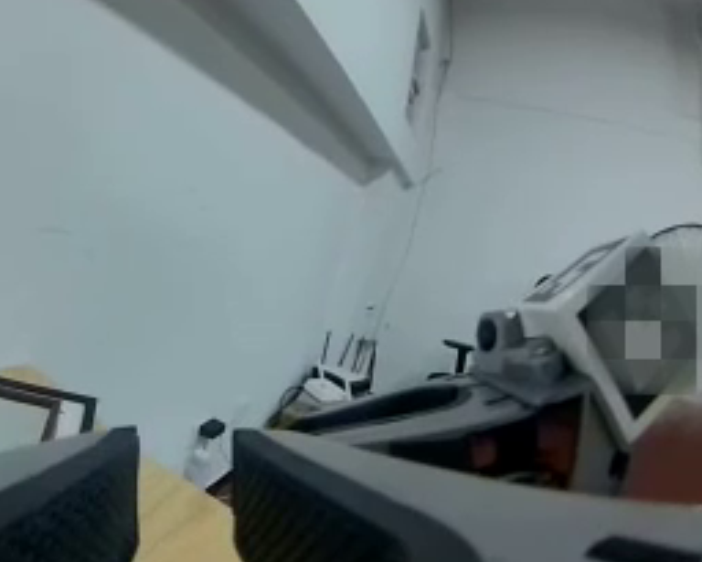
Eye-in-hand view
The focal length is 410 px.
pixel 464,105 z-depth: 283 cm
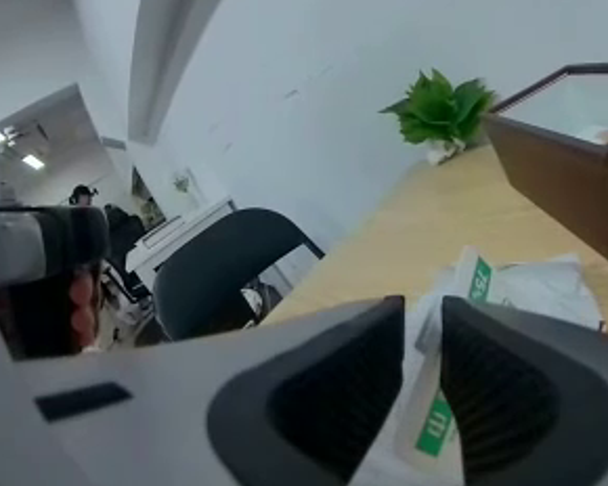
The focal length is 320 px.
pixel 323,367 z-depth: 8 cm
